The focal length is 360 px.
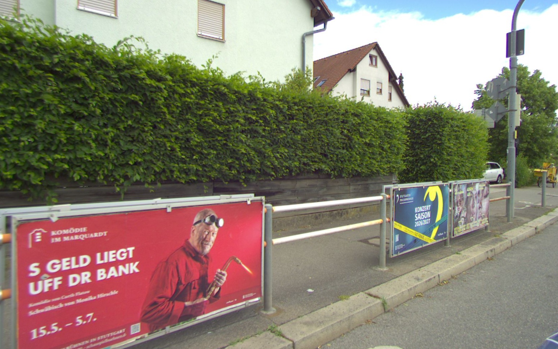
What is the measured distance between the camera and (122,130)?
457cm

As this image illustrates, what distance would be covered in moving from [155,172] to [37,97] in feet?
5.48

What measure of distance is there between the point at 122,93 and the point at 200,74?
1142mm

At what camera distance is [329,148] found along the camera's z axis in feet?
24.6

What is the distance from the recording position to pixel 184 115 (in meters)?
5.11

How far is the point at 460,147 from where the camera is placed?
38.3ft

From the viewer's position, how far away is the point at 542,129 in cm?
2370

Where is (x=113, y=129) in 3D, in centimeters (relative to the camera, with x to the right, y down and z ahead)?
(-224, -59, 476)

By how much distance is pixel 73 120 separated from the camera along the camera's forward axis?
13.6 feet

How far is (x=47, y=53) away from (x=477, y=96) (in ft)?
94.3

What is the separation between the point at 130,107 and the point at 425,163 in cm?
922

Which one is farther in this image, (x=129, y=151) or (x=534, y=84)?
(x=534, y=84)

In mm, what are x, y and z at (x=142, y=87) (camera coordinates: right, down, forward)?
(-1807, -1118, 4662)

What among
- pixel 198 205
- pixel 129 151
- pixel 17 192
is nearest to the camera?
pixel 17 192

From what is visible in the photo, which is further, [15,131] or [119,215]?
[119,215]

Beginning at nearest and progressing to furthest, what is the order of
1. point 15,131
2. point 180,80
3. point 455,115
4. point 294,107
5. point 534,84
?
point 15,131
point 180,80
point 294,107
point 455,115
point 534,84

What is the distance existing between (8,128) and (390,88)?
3414 cm

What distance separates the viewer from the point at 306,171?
24.7 feet

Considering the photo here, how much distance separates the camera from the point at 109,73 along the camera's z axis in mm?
4334

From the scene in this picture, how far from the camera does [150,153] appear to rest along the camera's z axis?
190 inches

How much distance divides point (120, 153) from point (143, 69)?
1.12 metres

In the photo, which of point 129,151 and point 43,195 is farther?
point 129,151

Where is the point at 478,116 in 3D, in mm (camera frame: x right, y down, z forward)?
(7486, -2110, 13477)
